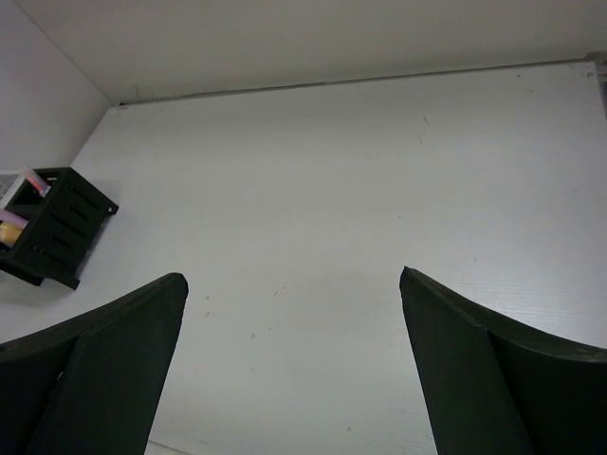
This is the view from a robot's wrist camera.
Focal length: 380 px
Prompt: Pixel (251, 407) further away than pixel (178, 218)? Write 1 for yes and 0 for no.
Response: 0

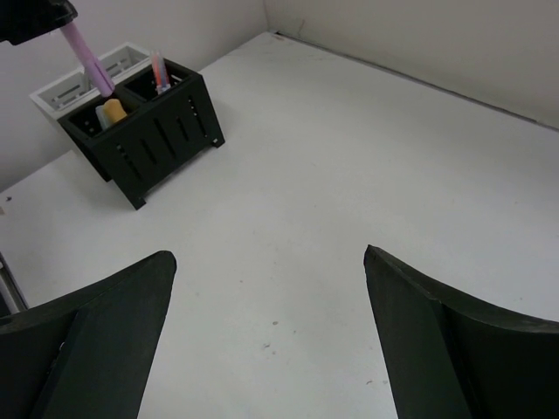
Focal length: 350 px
Prompt: Pixel (329, 390) further away than pixel (277, 252)? Write 1 for yes and 0 for no.
Response: 0

